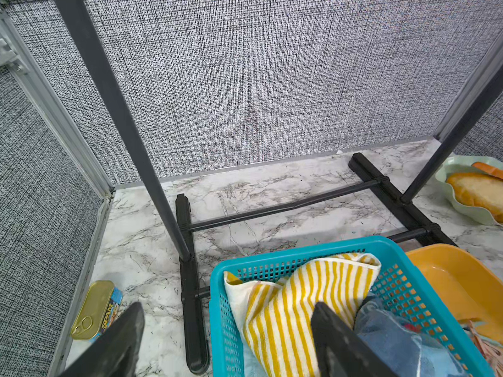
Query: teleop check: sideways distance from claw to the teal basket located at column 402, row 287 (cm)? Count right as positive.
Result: 30.6
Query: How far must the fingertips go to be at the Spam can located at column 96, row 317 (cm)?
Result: 40.5
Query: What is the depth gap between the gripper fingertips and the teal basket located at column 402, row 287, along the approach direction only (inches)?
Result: 7.5
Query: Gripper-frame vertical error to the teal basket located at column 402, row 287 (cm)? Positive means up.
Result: -21.1
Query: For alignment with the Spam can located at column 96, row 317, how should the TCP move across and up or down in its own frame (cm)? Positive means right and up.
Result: -23.2, -27.6
